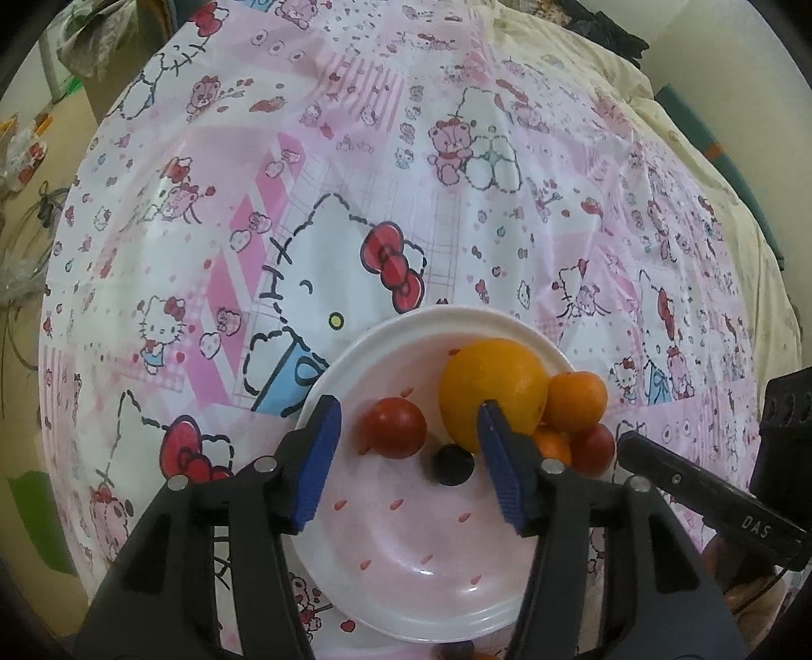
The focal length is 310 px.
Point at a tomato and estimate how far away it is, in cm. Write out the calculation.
Location: (394, 426)
Edges: (352, 428), (427, 428)
Span in the image = 427 − 352 = 75 px
Real span ≈ 3.7 cm
Depth = focal length × real span / span in the image = 310 × 3.7 / 75 = 15.3 cm
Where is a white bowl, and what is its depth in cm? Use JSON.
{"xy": [436, 594], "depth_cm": 12.9}
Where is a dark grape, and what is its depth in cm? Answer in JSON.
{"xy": [452, 464], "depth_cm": 15.2}
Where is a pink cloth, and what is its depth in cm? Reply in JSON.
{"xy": [354, 203], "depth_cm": 18.7}
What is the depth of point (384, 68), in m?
0.234
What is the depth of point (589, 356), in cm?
21.5
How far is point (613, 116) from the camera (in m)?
0.371
